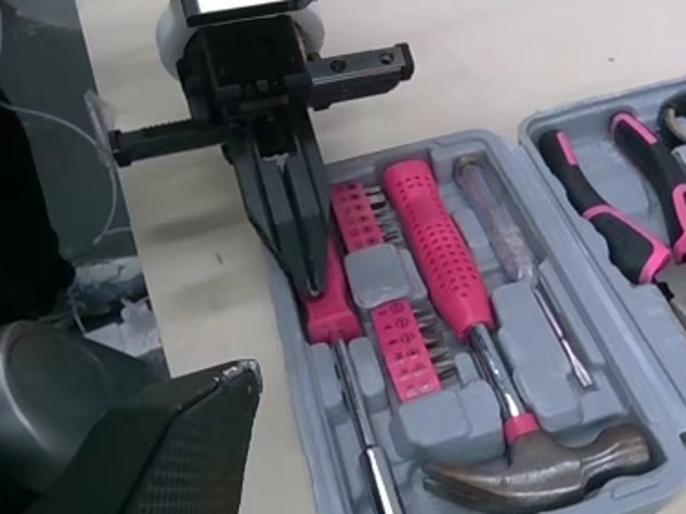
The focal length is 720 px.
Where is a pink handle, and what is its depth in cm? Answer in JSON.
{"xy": [440, 250], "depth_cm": 30.0}
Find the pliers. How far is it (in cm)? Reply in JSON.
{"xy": [683, 268], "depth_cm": 29.1}
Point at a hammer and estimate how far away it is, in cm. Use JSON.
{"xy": [542, 474], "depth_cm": 23.7}
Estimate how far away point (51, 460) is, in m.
0.37
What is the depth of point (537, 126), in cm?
35.4
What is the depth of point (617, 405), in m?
0.26
